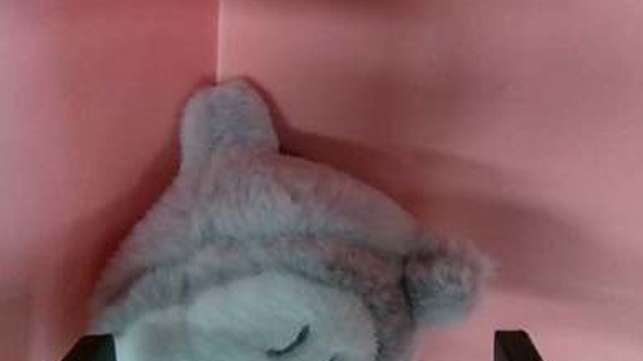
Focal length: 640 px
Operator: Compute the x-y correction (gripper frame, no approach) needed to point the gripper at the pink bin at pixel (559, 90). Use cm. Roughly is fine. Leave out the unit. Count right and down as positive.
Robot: (7, -6)
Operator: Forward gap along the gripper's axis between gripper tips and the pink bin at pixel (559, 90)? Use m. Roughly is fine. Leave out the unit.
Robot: 0.02
